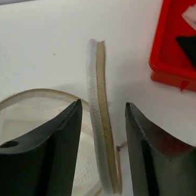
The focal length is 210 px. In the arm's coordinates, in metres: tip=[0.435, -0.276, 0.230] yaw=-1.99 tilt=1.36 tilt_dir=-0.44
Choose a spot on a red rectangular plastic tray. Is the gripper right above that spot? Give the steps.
Red rectangular plastic tray: at (161, 37)
Going straight down, the gripper lands at: (103, 106)
Gap right in the image ≈ 0.100 m
Gap up in the image ≈ 0.169 m
Image right, in the arm's axes = (cos(yaw), sin(yaw)) = (cos(-1.99), sin(-1.99)) = (-0.407, -0.913)
Image up, in the arm's axes = (-sin(yaw), cos(yaw)) = (0.913, -0.407)
Move = gap right × image right + gap up × image up = 0.100 × (-0.407, -0.913) + 0.169 × (0.913, -0.407) = (0.114, -0.160) m
New position = tip + move = (0.435, -0.276) + (0.114, -0.160) = (0.549, -0.436) m
Length of the move = √(0.114² + (-0.160)²) = 0.196 m
Lined up (within 0.02 m)? 0.196 ≥ 0.02, so no
